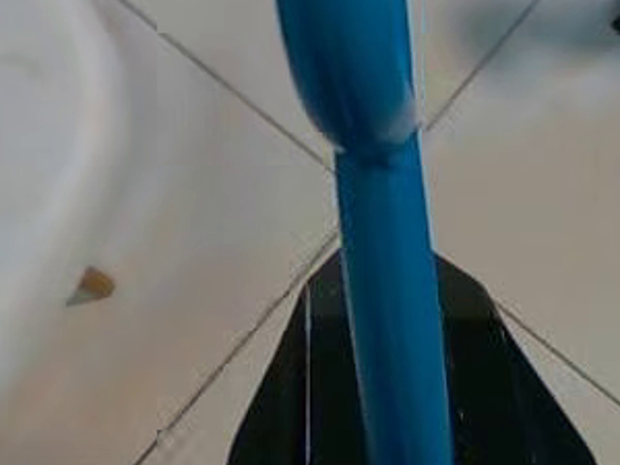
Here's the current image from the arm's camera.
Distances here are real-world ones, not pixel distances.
Quick check: how far is the spot at (x=393, y=414) from the spot at (x=288, y=362)? Use a full sentence. Answer: The spot at (x=288, y=362) lies at a distance from the spot at (x=393, y=414) of about 2.3 centimeters.
Quick check: how far is the spot at (x=561, y=135) from the spot at (x=399, y=255)? Use a full sentence. Answer: The spot at (x=399, y=255) lies at a distance from the spot at (x=561, y=135) of about 92.3 centimeters.
Quick check: how far is the spot at (x=228, y=207) from the spot at (x=350, y=11)? Use a full sentence. Answer: The spot at (x=350, y=11) lies at a distance from the spot at (x=228, y=207) of about 78.8 centimeters.
